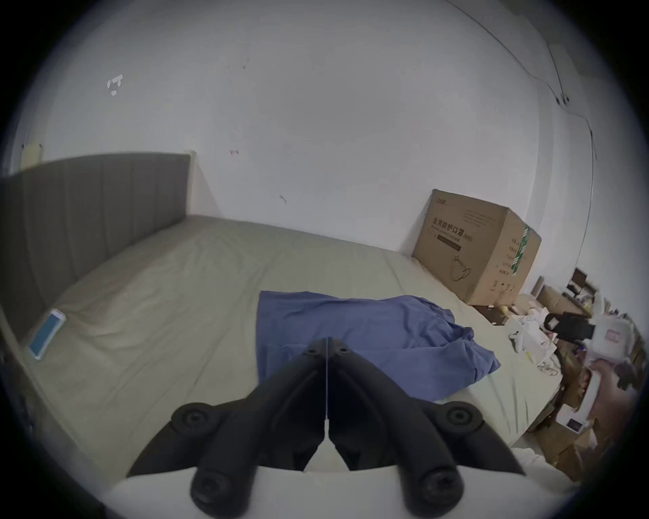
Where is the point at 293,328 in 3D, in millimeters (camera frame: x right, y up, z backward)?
(-73, -161, -431)

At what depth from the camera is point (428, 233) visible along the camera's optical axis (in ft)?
3.788

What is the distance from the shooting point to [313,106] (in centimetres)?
86.1

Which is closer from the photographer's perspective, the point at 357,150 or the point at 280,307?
the point at 280,307

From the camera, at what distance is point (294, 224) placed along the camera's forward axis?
1.137 metres

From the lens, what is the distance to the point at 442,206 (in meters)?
1.027

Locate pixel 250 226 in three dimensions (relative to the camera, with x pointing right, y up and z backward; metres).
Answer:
(-0.456, 0.211, -1.116)

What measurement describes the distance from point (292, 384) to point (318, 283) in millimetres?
587

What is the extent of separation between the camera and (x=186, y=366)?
25.9 cm

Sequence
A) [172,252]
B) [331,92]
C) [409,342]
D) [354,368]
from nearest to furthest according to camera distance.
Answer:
[354,368]
[409,342]
[172,252]
[331,92]

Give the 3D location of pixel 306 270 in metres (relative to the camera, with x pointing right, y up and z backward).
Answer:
(-0.069, -0.038, -0.739)

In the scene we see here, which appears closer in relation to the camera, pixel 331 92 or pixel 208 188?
pixel 331 92

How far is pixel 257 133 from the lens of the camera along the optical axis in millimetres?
898

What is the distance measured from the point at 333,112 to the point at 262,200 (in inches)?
26.23

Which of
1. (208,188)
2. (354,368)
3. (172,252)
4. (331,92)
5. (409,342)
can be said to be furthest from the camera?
(208,188)

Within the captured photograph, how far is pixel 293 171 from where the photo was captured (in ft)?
3.310

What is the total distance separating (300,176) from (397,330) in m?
0.927

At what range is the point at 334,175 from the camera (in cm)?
103.8

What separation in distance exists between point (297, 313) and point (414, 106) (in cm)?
133.7

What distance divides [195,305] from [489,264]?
111.0 centimetres

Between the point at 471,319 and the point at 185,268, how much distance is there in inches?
43.67

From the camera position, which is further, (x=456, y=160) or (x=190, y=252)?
(x=456, y=160)

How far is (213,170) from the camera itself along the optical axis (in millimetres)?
952
